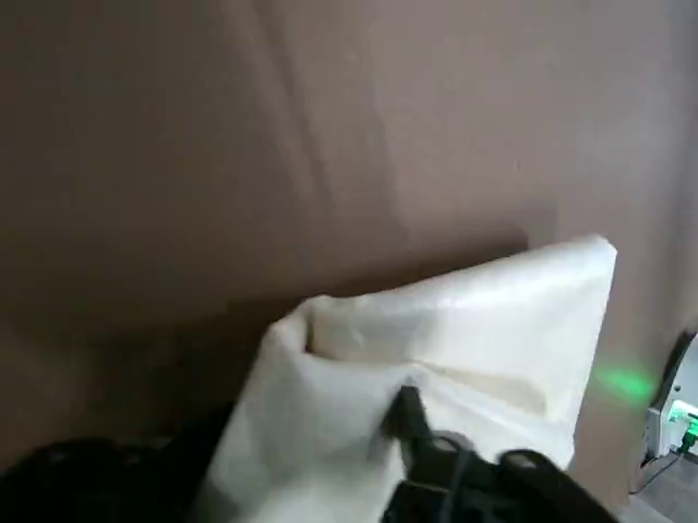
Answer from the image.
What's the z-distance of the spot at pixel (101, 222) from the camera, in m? 0.102
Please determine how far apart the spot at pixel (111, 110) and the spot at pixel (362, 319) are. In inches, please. 3.5
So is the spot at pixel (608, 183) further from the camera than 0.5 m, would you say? no
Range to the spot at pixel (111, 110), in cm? 9.7
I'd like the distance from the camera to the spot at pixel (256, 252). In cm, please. 13.1
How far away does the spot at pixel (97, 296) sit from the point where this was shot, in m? 0.105
